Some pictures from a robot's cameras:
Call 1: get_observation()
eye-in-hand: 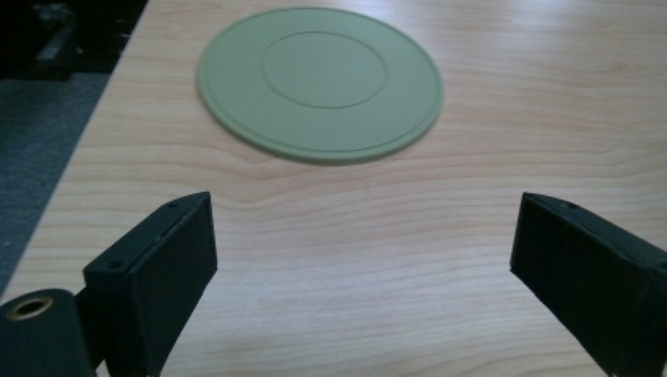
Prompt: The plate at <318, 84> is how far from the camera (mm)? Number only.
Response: 214

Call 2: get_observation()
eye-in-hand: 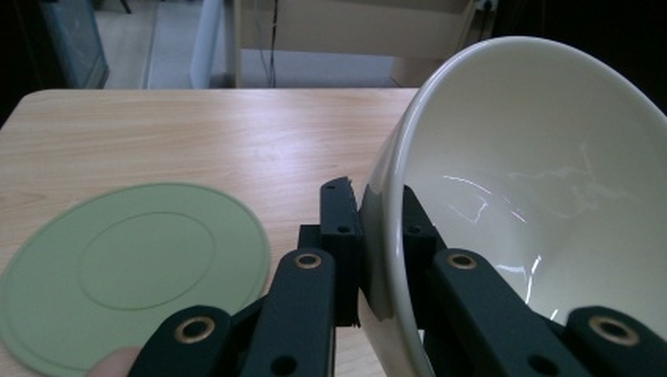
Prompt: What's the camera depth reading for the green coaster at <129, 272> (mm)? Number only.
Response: 219

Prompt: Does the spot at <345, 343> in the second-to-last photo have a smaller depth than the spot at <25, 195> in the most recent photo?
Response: Yes.

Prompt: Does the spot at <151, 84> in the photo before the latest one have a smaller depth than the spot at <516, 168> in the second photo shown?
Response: No.

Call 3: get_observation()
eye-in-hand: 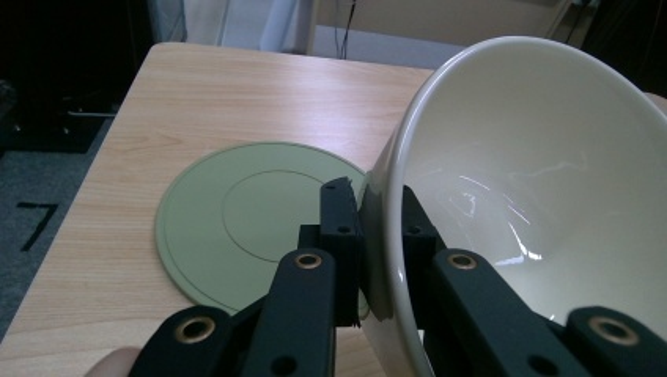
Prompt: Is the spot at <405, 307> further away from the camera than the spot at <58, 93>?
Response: No.

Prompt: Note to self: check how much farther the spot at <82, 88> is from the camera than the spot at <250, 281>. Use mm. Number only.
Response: 1032

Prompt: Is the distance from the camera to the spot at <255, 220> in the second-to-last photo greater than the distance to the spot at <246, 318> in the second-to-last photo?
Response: Yes.

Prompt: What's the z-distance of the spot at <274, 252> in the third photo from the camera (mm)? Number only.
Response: 207

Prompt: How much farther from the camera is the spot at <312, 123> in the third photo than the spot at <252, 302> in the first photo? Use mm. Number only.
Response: 188

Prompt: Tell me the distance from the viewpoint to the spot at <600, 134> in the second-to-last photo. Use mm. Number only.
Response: 136

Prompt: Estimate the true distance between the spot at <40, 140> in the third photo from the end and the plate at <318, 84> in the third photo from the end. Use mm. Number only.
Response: 1101

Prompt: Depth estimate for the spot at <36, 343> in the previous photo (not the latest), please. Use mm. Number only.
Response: 179

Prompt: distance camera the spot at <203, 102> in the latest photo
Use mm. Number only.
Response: 317

